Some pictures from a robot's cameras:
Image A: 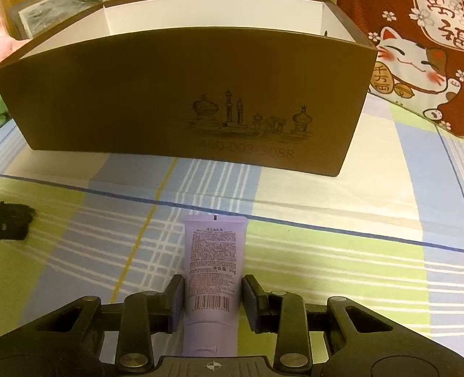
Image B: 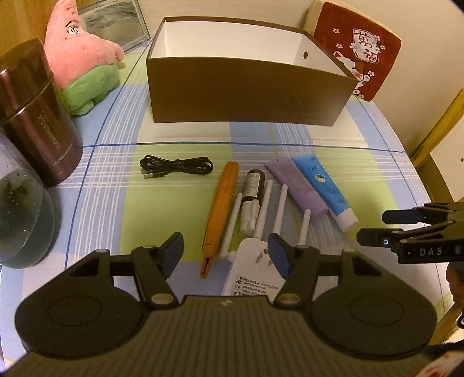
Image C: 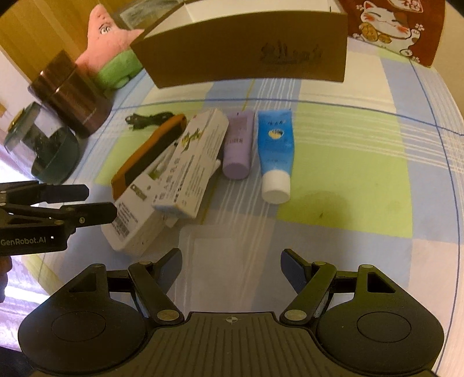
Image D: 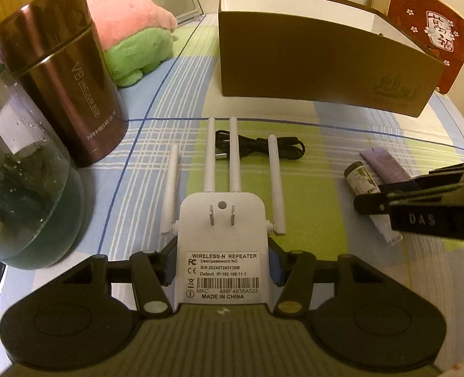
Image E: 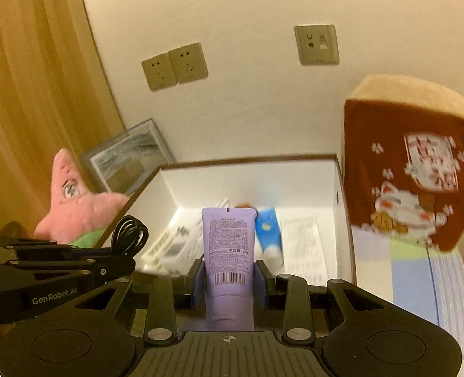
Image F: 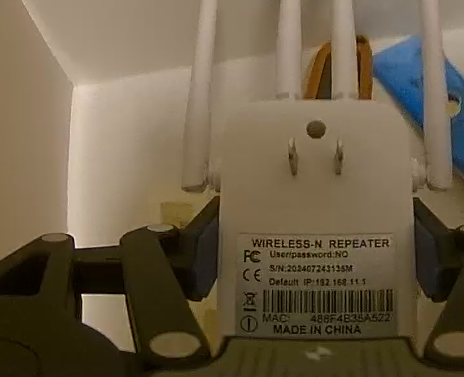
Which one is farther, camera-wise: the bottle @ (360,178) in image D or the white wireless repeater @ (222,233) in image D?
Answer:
The bottle
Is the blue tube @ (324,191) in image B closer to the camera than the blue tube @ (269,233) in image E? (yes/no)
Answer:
Yes
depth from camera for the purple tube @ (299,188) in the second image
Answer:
272 mm
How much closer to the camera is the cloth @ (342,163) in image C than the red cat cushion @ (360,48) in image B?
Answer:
162 mm
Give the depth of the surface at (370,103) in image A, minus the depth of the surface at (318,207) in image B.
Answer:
61 mm
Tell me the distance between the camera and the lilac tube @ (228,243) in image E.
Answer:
137 mm
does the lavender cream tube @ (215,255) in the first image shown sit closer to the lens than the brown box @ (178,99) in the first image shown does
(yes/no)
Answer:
Yes
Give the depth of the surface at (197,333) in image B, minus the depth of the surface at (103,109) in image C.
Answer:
-332 mm
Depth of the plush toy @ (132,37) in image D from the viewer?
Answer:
237 mm
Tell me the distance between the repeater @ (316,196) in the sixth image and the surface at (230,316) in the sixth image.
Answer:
42 mm
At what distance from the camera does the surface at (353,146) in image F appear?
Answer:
137 mm
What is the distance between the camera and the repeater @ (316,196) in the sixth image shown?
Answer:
135 mm
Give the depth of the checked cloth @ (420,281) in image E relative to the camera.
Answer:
252 mm
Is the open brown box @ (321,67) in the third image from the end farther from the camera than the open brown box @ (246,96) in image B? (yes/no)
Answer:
No
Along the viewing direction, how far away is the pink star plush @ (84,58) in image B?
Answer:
250 mm
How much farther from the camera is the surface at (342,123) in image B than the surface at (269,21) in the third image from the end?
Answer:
214 mm
